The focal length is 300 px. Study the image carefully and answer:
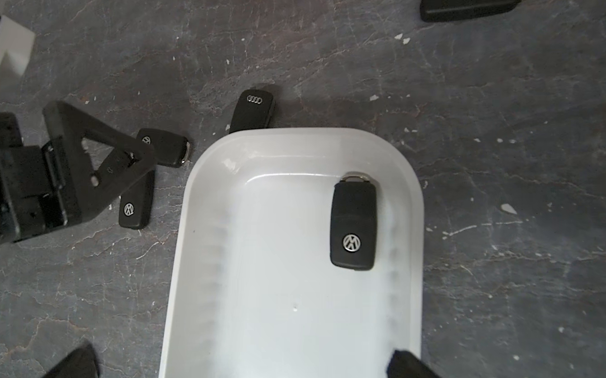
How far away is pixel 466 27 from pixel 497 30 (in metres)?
0.021

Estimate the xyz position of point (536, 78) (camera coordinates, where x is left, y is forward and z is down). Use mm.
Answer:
(-164, 258, -75)

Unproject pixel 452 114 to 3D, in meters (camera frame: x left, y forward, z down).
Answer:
(-0.112, 0.264, -0.054)

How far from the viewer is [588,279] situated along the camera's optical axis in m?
0.232

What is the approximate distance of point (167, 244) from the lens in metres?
0.291

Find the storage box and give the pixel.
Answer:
(296,137)

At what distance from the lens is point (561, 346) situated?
0.227 m

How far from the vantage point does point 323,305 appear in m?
0.252

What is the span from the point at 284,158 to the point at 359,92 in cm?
8.8

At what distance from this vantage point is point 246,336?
10.18 inches

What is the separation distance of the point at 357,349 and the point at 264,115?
19.5 cm

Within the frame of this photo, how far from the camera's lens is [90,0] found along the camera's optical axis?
383 millimetres

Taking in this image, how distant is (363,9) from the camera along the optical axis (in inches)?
11.58

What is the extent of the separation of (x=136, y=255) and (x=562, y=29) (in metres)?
0.402

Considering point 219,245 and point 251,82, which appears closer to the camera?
point 219,245

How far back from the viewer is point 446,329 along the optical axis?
239mm

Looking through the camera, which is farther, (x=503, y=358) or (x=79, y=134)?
(x=503, y=358)

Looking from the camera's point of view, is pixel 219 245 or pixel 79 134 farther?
pixel 219 245
